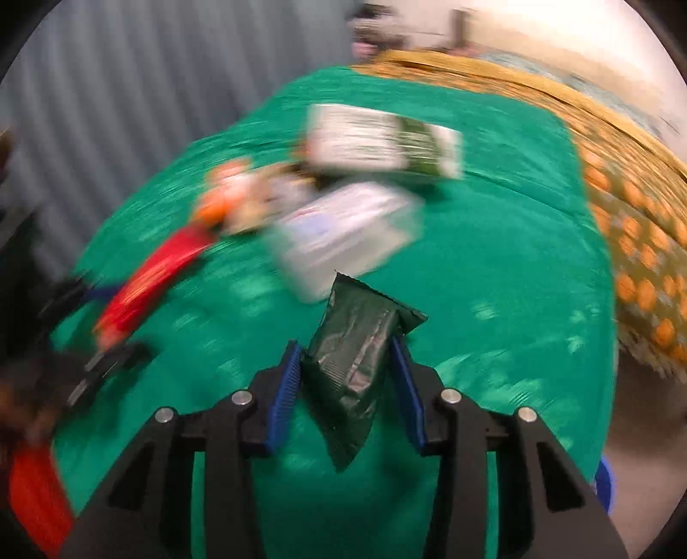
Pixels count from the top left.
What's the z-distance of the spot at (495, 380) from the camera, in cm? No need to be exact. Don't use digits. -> Eleven centimetres.
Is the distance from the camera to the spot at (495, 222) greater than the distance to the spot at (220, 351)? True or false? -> True.
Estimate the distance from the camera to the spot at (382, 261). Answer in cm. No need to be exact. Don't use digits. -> Seventeen centimetres.
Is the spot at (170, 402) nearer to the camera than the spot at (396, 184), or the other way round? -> The spot at (170, 402).
